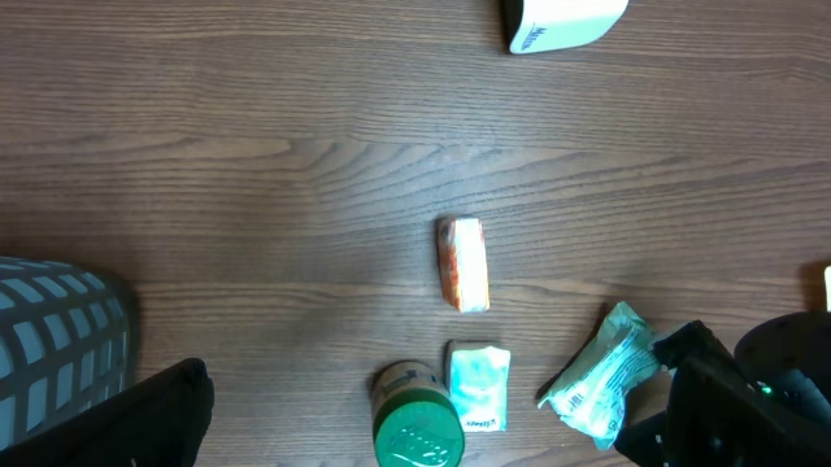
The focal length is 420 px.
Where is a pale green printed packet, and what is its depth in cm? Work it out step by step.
Position in the image: (616, 363)
Edges: (572, 427), (649, 328)
Size in the image = √((649 − 572)² + (427 − 328)²) = 125 px
Real size ≈ 11.4 cm
Distance from the camera = focal length × real size / size in the image = 420 × 11.4 / 125 = 38.3 cm
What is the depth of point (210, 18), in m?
0.347
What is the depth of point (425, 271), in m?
0.379
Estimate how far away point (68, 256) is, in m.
0.341
